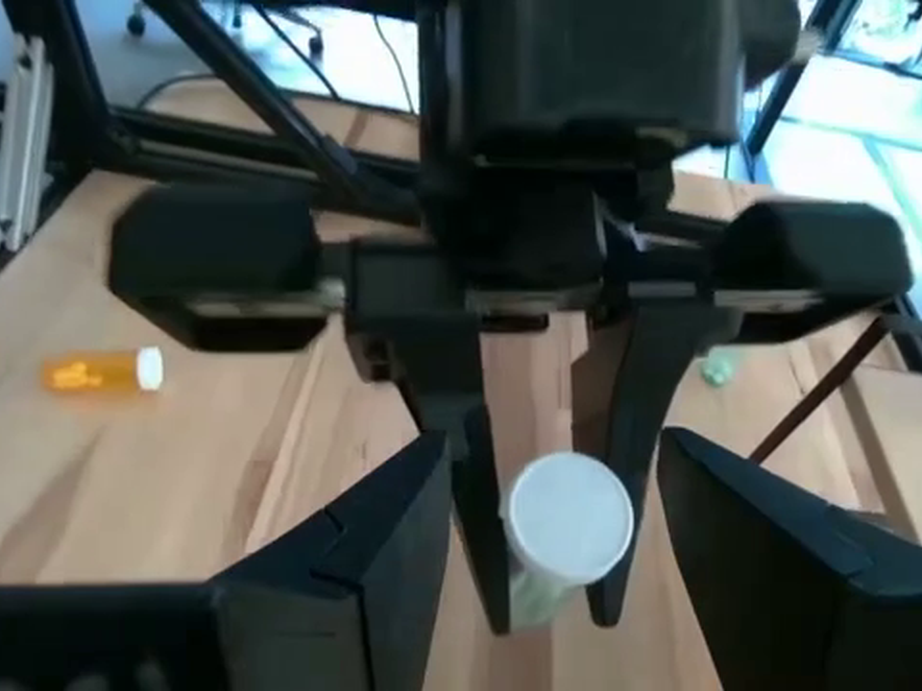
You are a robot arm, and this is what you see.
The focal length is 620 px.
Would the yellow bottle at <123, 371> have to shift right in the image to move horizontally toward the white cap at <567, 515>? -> yes
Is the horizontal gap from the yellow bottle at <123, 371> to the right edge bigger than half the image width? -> yes
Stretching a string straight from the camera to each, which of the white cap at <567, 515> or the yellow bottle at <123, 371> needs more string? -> the yellow bottle
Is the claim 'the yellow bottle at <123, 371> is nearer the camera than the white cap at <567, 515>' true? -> no
